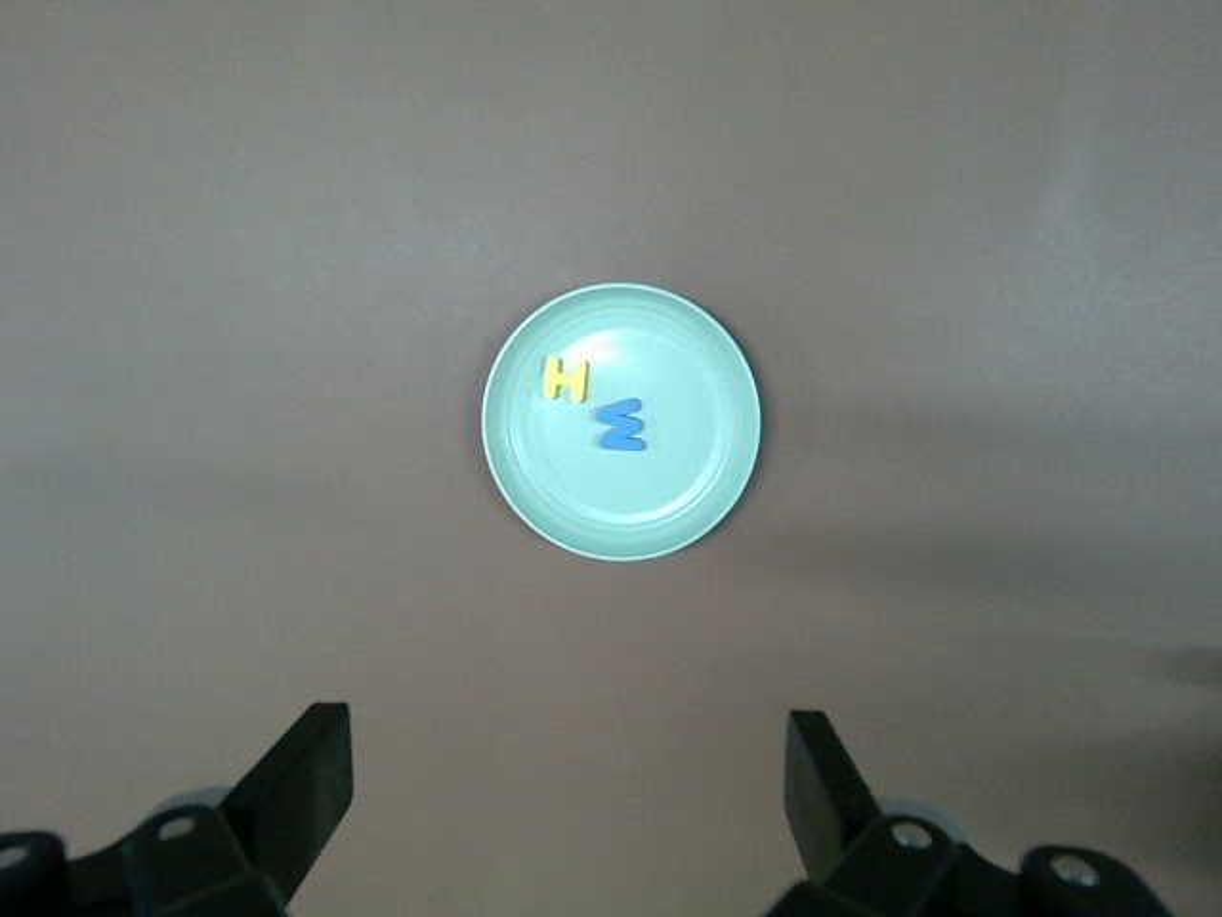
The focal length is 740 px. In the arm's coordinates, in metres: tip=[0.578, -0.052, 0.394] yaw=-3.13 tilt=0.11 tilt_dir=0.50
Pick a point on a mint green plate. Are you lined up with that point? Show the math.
Mint green plate: pixel (621, 469)
Spot straight below the gripper: (653, 477)
Offset right in the picture ≈ -0.024 m
Offset up in the picture ≈ 0.006 m
Picture right, in the arm's axes = (cos(yaw), sin(yaw)) = (cos(-3.13), sin(-3.13)) = (-1.000, -0.012)
Picture up, in the arm's axes = (-sin(yaw), cos(yaw)) = (0.012, -1.000)
Move = offset right × picture right + offset up × picture up = -0.024 × (-1.000, -0.012) + 0.006 × (0.012, -1.000) = (0.024, -0.006) m
New position = tip + move = (0.578, -0.052) + (0.024, -0.006) = (0.602, -0.058) m
Distance to move = √(0.024² + (-0.006)²) = 0.025 m
Lined up (within 0.02 m)? 0.025 ≥ 0.02, so no
